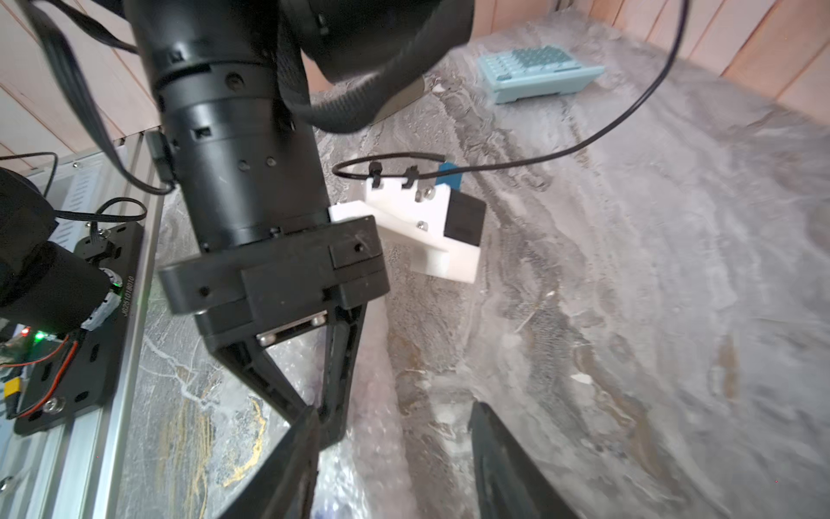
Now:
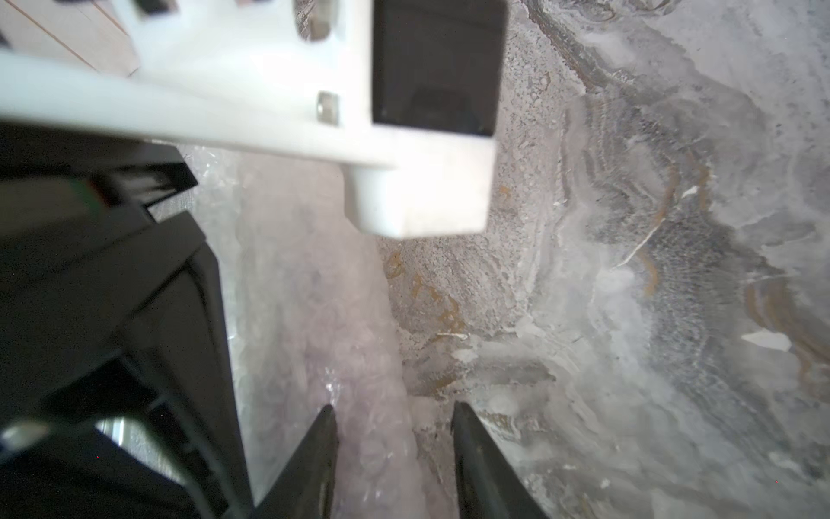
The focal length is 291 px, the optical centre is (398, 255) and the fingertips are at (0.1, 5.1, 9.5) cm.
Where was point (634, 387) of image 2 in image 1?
[519, 404]
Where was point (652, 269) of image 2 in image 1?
[530, 336]
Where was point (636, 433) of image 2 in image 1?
[520, 431]
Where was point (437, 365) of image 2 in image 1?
[404, 391]
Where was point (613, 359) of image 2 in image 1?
[509, 387]
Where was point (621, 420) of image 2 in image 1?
[512, 424]
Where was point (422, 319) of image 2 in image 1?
[396, 359]
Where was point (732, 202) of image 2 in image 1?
[569, 302]
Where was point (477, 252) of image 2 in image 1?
[433, 317]
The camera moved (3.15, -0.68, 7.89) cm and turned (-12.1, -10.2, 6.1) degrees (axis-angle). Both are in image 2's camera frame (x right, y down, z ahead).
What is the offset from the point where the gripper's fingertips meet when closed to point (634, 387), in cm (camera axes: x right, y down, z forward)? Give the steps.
In image 1: (519, 404)
Lens distortion: small, but non-square pixels can throw off triangulation
Depth ≈ 11.6 cm
Right of the camera ≈ 9.5 cm
Down from the camera ≈ 4.9 cm
Offset = (right, down, depth) − fingertips = (9.5, 4.9, 11.6) − (0.1, 5.1, 9.5) = (9.4, -0.2, 2.1) cm
Would the fingertips close on that exact spot? no
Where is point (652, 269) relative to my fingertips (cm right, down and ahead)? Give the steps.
In image 1: (530, 336)
Lens distortion: small
With the camera's turn undone = (530, 336) rotated by (12.1, 10.2, -6.1) degrees = (598, 259)
Parallax in x = 598 − 652 = -54 px
Pixels from centre = 598 − 398 = 200 px
Depth = (focal length × move right − pixels from centre × move ahead) ÷ parallax = (291 × 3.15 − 200 × 7.89) ÷ (-54) = (916.65 − 1578) ÷ (-54) = -661.35 ÷ (-54) = 12.2 cm
Right of the camera = (x − centre x) × depth ÷ focal length = (652 − 398) × 12.2 ÷ 291 = 10.6 cm
Down from the camera = (y − centre y) × depth ÷ focal length = (269 − 255) × 12.2 ÷ 291 = 0.6 cm
Offset = (right, down, depth) − fingertips = (10.6, 0.6, 12.2) − (0.1, 5.1, 9.5) = (10.5, -4.5, 2.7) cm
Would the fingertips close on that exact spot? no
